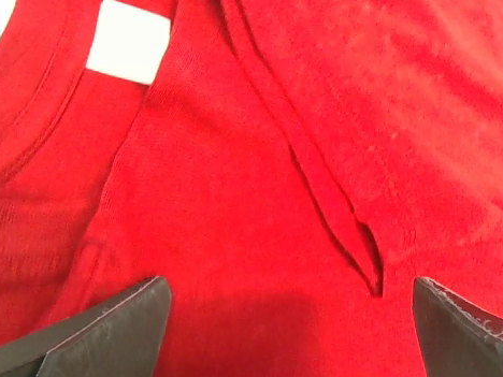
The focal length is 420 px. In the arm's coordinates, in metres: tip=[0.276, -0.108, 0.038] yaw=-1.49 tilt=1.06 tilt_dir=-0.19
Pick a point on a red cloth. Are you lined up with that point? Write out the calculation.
Red cloth: pixel (363, 126)
Where the gripper would land if lowered vertically: (262, 286)
Gap right in the picture: about 0.048 m
Gap up in the picture: about 0.076 m
Picture right, in the arm's axes = (cos(yaw), sin(yaw)) = (cos(-1.49), sin(-1.49)) = (0.081, -0.997)
Picture up, in the arm's axes = (-sin(yaw), cos(yaw)) = (0.997, 0.081)
Move = gap right * picture right + gap up * picture up = 0.048 * (0.081, -0.997) + 0.076 * (0.997, 0.081) = (0.080, -0.042) m
Goal = tip + move = (0.276, -0.108) + (0.080, -0.042) = (0.356, -0.150) m
Distance to move = sqrt(0.080^2 + (-0.042)^2) = 0.090 m
Lined up (within 0.02 m)? 0.090 >= 0.02, so no
